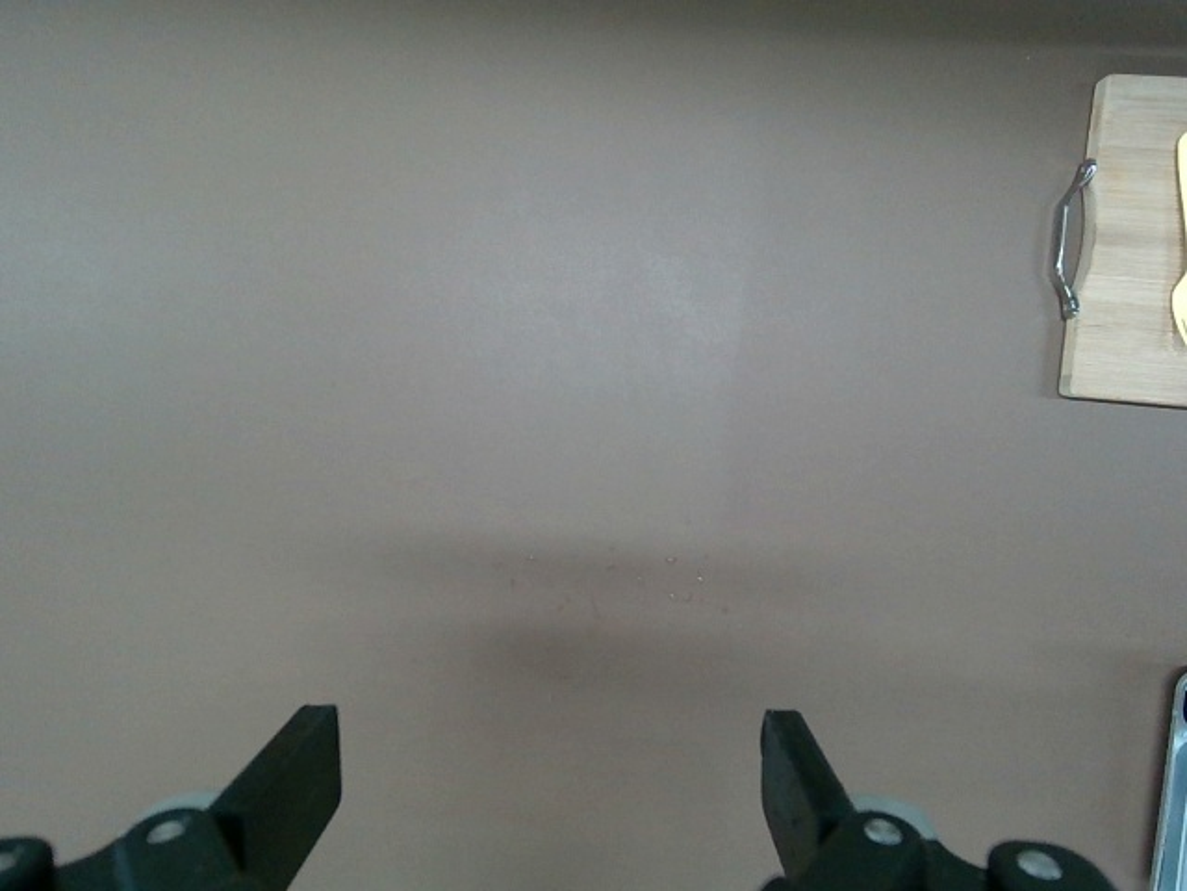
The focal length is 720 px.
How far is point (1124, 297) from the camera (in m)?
0.536
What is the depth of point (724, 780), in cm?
58.6
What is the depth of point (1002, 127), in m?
0.540
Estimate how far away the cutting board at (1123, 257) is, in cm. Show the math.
True size ~ 24.1 cm
Opposite edges: (1123, 75), (1123, 400)
Apparent size = 400 - 75 = 325 px
Depth = focal length * true size / apparent size = 720 * 24.1 / 325 = 53.4 cm
